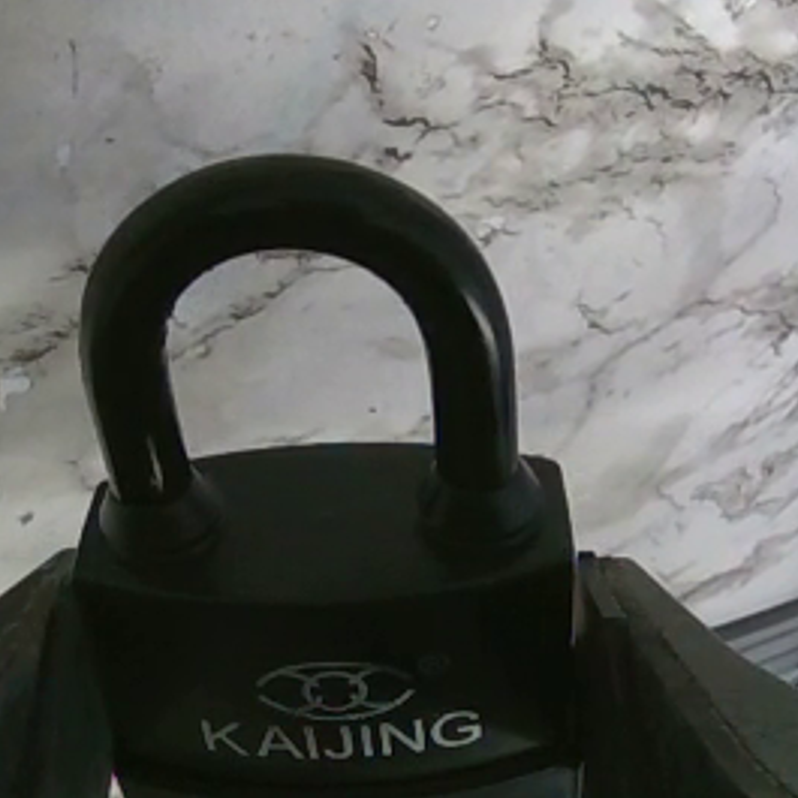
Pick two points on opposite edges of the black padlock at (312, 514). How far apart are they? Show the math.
Real span: about 5.1 cm
Opposite edges: (89, 520), (565, 508)
Span in the image = sqrt((565 - 89)^2 + (520 - 508)^2) = 476 px
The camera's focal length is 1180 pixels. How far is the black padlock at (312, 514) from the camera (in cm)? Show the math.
Depth = focal length * real span / span in the image = 1180 * 5.1 / 476 = 12.6 cm
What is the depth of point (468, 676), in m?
0.123
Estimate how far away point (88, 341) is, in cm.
11.1
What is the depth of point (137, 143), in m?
0.177
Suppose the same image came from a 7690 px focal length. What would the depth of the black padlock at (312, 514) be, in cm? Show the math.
Depth = focal length * real span / span in the image = 7690 * 5.1 / 476 = 82.4 cm
